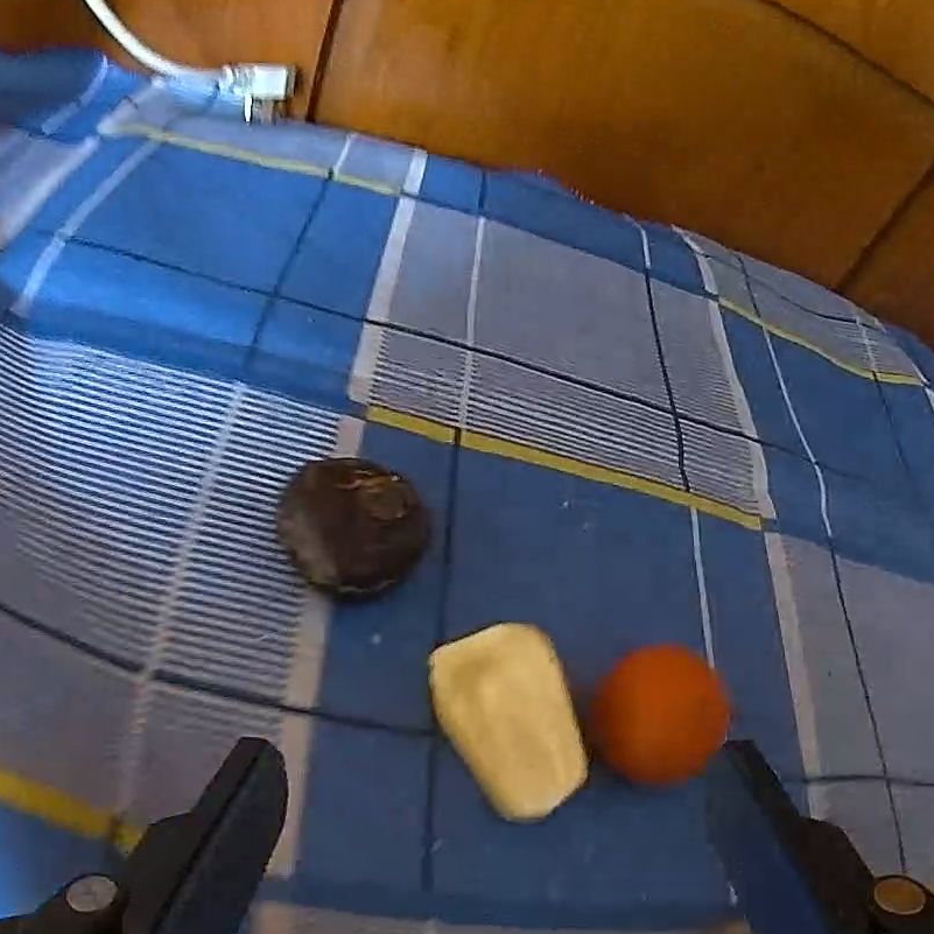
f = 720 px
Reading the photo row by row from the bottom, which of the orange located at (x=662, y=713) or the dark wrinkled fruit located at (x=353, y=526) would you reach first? the orange
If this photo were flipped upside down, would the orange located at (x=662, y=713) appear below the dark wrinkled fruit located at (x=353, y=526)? no
